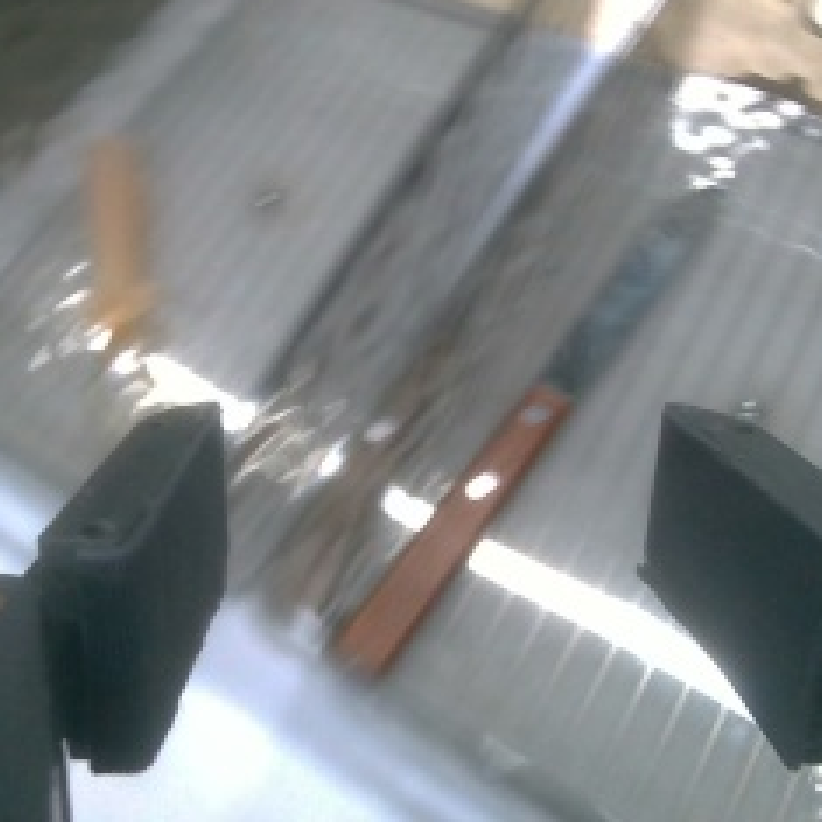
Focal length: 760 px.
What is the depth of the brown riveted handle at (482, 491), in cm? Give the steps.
True span ≈ 10.1 cm
Endpoints: (351, 666), (557, 392)
Span in pixels = √((557 - 351)² + (666 - 392)²) = 343 px
Distance from the camera = focal length × true span / span in pixels = 760 × 10.1 / 343 = 22.4 cm
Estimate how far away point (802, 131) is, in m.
0.274
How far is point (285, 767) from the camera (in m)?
0.202
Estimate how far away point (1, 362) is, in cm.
26.3
